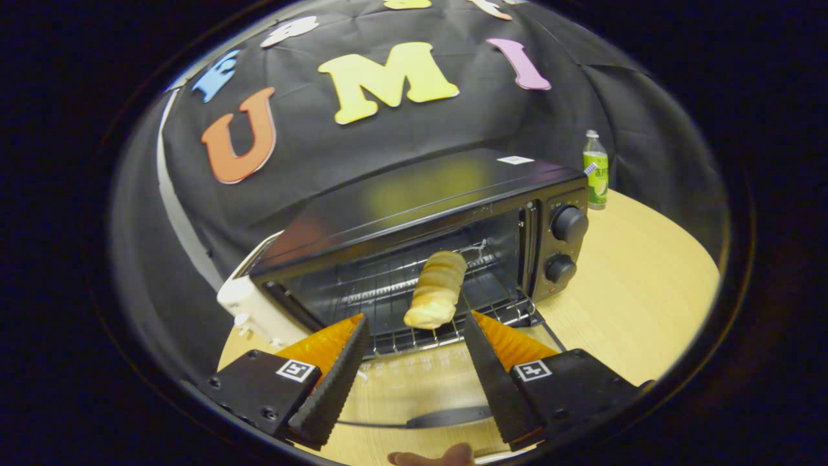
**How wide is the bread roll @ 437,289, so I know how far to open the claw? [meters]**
0.041 meters.

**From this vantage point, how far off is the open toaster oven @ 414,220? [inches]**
5.2 inches.

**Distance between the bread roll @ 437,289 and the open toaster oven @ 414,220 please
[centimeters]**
8.3 centimeters.

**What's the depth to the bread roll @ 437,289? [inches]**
7.0 inches.

